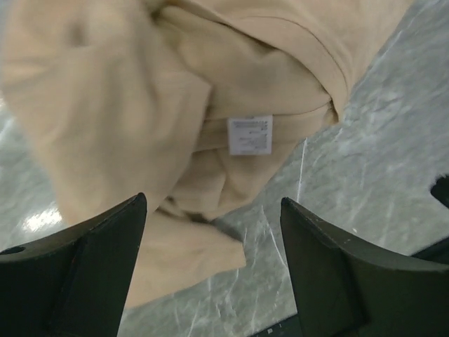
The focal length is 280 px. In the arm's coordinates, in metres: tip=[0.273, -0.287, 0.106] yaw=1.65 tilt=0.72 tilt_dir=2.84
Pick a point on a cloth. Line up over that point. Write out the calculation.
Cloth: at (123, 90)
Spot straight below the gripper: (190, 175)
Error right in the picture ≈ -0.043 m
Error up in the picture ≈ 0.059 m
Picture right, in the arm's axes = (cos(yaw), sin(yaw)) = (cos(1.65), sin(1.65)) = (-0.079, 0.997)
Picture up, in the arm's axes = (-sin(yaw), cos(yaw)) = (-0.997, -0.079)
Move = error right × picture right + error up × picture up = -0.043 × (-0.079, 0.997) + 0.059 × (-0.997, -0.079) = (-0.055, -0.048) m
Goal = tip + move = (0.273, -0.287) + (-0.055, -0.048) = (0.218, -0.335) m
Distance to move = √((-0.055)² + (-0.048)²) = 0.073 m
Lined up to begin with (within 0.02 m)? 0.073 ≥ 0.02, so no
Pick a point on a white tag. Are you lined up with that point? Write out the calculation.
White tag: at (250, 133)
Spot straight below the gripper: (190, 175)
Error right in the picture ≈ 0.039 m
Error up in the picture ≈ 0.033 m
Picture right, in the arm's axes = (cos(yaw), sin(yaw)) = (cos(1.65), sin(1.65)) = (-0.079, 0.997)
Picture up, in the arm's axes = (-sin(yaw), cos(yaw)) = (-0.997, -0.079)
Move = error right × picture right + error up × picture up = 0.039 × (-0.079, 0.997) + 0.033 × (-0.997, -0.079) = (-0.036, 0.036) m
Goal = tip + move = (0.273, -0.287) + (-0.036, 0.036) = (0.237, -0.251) m
Distance to move = √((-0.036)² + 0.036²) = 0.051 m
Lined up (within 0.02 m)? 0.051 ≥ 0.02, so no
